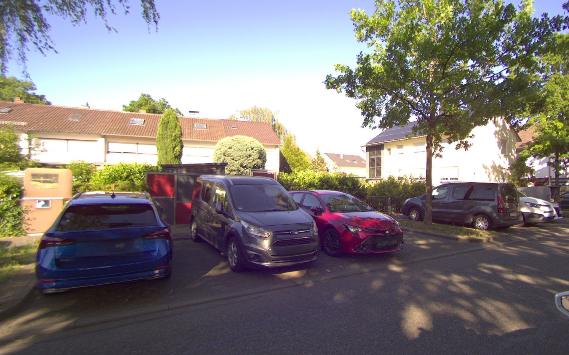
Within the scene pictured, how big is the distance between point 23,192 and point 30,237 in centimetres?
158

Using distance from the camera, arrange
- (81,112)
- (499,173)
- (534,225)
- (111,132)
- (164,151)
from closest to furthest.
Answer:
(534,225) < (164,151) < (111,132) < (81,112) < (499,173)

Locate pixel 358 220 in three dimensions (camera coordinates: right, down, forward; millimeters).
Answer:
(1579, 864, 6395)

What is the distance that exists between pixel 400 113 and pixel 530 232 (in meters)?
5.89

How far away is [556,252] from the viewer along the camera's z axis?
22.5 ft

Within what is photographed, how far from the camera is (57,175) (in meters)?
8.62

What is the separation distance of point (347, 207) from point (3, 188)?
9.33 m

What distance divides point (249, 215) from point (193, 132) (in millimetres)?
22894

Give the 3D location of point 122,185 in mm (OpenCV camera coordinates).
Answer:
(-5569, 190, 9905)

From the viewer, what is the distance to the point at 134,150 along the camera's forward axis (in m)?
24.9

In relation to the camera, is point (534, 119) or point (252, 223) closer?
point (252, 223)

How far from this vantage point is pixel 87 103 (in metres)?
28.3

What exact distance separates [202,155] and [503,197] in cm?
2247

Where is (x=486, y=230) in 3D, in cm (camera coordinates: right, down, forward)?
(668, 162, 977)

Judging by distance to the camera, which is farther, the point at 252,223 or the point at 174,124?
the point at 174,124

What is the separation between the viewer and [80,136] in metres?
23.6

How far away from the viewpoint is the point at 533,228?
35.2ft

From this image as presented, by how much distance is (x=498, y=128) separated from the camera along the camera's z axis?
28.7 meters

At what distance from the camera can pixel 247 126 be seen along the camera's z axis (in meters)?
30.5

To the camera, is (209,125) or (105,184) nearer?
(105,184)

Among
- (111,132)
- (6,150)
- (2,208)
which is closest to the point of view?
(2,208)

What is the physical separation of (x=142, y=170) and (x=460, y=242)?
11124 mm

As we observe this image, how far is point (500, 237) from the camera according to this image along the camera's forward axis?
897cm
